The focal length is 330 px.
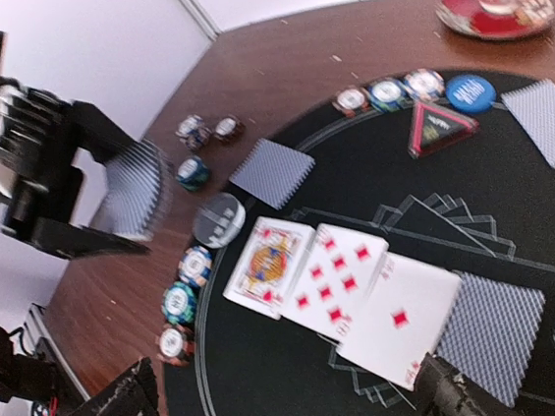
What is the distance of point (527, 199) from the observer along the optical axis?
8.02 inches

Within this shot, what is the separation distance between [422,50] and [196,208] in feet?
1.092

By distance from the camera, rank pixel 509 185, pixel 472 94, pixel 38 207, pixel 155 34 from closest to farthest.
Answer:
pixel 38 207, pixel 509 185, pixel 472 94, pixel 155 34

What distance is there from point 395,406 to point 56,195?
0.870 ft

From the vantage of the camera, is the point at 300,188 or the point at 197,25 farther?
the point at 197,25

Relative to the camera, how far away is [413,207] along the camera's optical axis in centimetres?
25.3

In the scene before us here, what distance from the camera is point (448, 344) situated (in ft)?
0.614

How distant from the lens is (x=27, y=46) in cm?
42.4

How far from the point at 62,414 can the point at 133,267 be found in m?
0.228

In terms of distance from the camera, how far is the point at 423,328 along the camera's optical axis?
0.201 m

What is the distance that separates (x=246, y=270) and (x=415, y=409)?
186 mm

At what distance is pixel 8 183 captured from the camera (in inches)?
6.71

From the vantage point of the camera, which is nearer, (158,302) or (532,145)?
(532,145)

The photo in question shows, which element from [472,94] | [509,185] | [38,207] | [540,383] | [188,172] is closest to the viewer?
[540,383]

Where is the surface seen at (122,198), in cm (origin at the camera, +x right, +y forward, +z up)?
(-10.3, 20.6, 0.6)

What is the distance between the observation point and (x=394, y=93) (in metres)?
0.312

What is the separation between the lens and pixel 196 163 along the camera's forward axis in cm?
40.7

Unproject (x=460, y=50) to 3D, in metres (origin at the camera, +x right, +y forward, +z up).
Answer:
(0.210, 0.314, 0.180)

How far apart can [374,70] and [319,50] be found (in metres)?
0.116

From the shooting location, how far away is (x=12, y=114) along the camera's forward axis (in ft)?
0.367

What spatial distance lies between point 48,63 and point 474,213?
0.669 metres

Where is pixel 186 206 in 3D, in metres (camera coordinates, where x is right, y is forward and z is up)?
(-0.113, 0.403, 0.002)

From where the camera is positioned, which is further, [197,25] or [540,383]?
[197,25]
